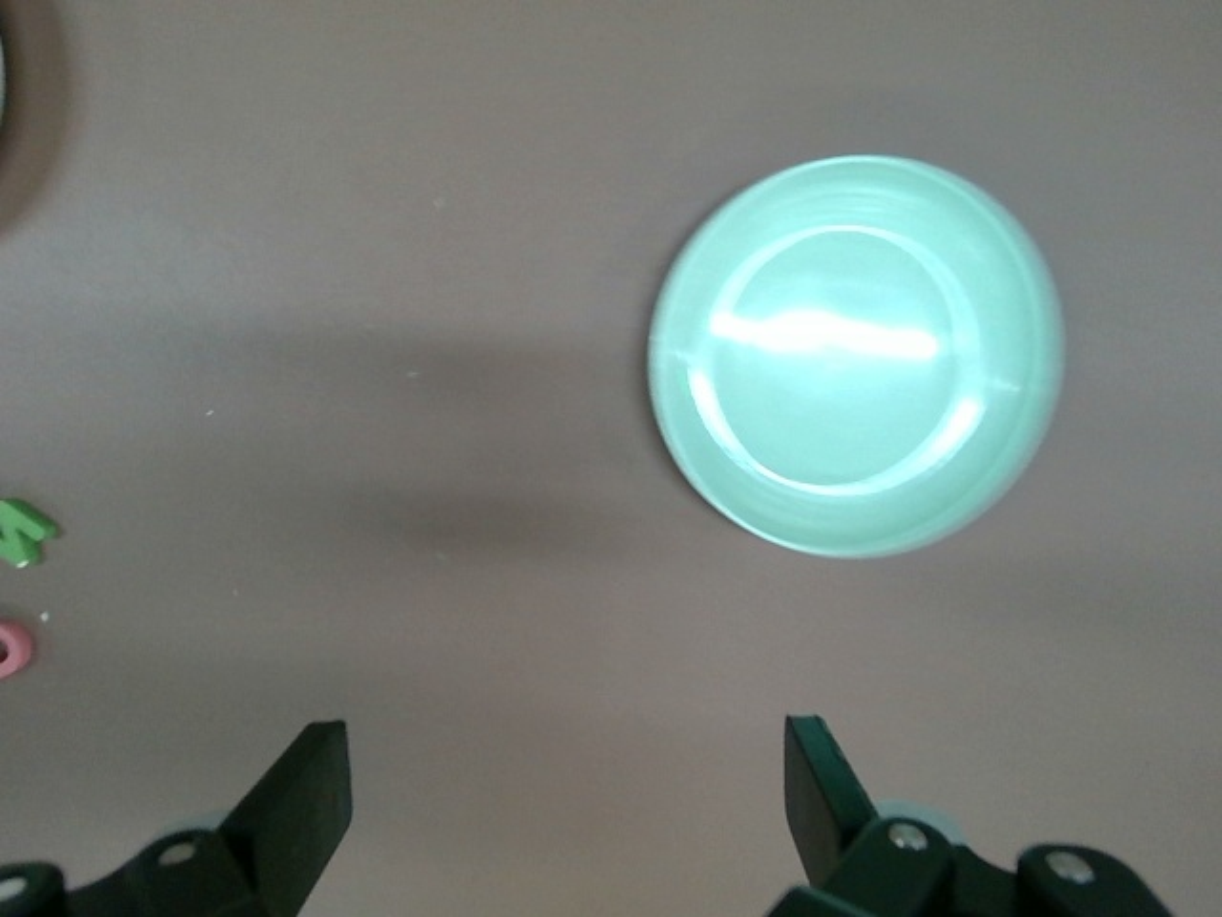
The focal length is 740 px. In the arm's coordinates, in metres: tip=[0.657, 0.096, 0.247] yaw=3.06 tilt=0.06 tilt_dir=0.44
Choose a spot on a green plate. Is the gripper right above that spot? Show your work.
Green plate: pixel (854, 339)
Where the gripper would land: (613, 506)
Error right in the picture: about 0.126 m
Error up in the picture: about 0.089 m
Picture right, in the arm's axes = (cos(yaw), sin(yaw)) = (cos(3.06), sin(3.06)) = (-0.997, 0.082)
Picture up, in the arm's axes = (-sin(yaw), cos(yaw)) = (-0.082, -0.997)
Move = error right * picture right + error up * picture up = 0.126 * (-0.997, 0.082) + 0.089 * (-0.082, -0.997) = (-0.133, -0.078) m
Goal = tip + move = (0.657, 0.096) + (-0.133, -0.078) = (0.524, 0.018) m
Length of the move = sqrt((-0.133)^2 + (-0.078)^2) = 0.154 m
Lined up (within 0.02 m)? 0.154 >= 0.02, so no
